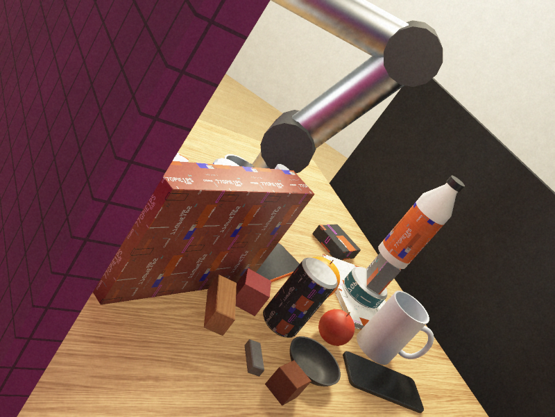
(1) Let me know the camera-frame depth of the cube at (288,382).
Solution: 85.4 cm
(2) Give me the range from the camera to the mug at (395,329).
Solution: 105.6 cm
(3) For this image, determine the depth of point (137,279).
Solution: 82.5 cm
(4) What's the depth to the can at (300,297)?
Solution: 94.9 cm
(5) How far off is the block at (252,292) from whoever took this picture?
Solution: 96.8 cm
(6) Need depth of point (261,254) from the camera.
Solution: 100.3 cm
